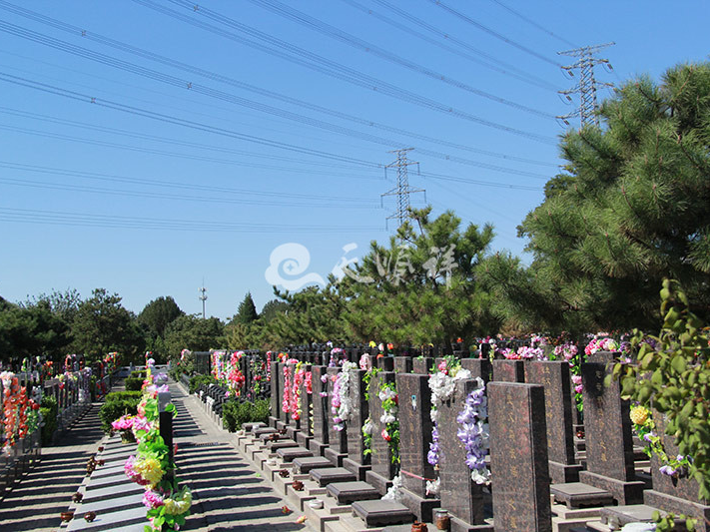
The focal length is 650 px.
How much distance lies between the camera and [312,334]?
85.4ft

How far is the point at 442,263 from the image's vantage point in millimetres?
14660

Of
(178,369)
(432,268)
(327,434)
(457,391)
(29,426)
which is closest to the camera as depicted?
(457,391)

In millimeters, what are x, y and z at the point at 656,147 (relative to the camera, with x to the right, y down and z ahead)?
(3000, -1181, 6396)

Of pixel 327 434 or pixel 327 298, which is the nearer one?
pixel 327 434

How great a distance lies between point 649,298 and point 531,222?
5.04 ft

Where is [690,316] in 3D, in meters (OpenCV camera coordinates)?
(1.37, 0.21, 2.63)

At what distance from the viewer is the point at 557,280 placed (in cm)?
744

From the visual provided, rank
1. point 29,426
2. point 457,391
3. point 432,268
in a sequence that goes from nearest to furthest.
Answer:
point 457,391 → point 29,426 → point 432,268

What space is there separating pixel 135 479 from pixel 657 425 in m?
4.83

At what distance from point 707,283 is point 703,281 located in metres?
0.13

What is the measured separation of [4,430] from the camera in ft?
33.2

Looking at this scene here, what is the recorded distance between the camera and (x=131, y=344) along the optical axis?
47.6m

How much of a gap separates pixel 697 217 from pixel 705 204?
0.49 ft

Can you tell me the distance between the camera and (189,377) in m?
36.3

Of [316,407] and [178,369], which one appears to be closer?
[316,407]

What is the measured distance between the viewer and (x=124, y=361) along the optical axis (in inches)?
1897

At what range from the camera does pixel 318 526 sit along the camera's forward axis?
6988mm

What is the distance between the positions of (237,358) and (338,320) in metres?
5.10

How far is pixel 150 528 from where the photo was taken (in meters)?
5.99

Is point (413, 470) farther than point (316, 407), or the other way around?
point (316, 407)

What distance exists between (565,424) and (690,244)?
2440 millimetres

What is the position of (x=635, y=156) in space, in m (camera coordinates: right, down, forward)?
(3.13, -1.23, 7.18)
